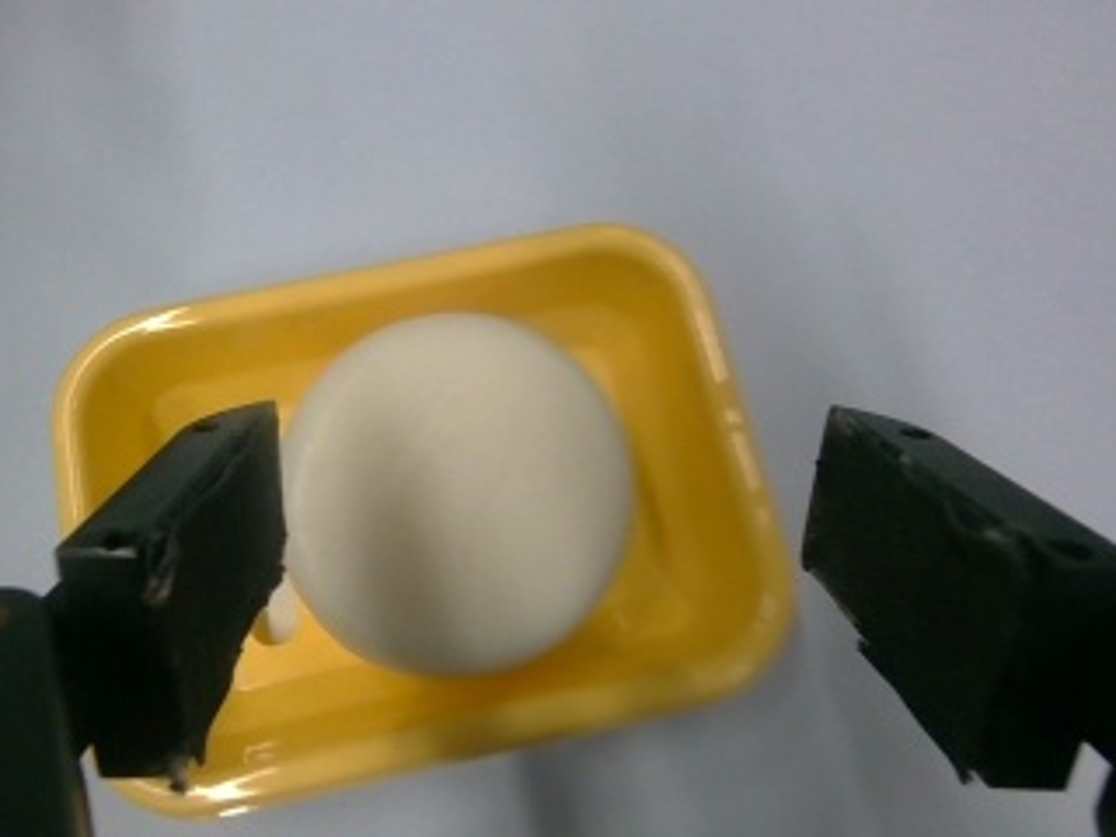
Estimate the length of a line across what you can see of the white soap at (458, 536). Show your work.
Physical size ≈ 6.2 cm
Endpoints: (458, 315), (458, 671)
Apparent size = 671 - 315 = 356 px
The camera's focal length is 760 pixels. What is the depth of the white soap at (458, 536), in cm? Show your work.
Depth = focal length × physical size / apparent size = 760 × 6.2 / 356 = 13.2 cm
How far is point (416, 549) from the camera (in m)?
0.128
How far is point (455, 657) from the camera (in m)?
0.126
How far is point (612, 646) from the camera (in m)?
0.151
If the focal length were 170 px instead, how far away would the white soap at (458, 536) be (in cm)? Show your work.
Depth = focal length × physical size / apparent size = 170 × 6.2 / 356 = 3.0 cm
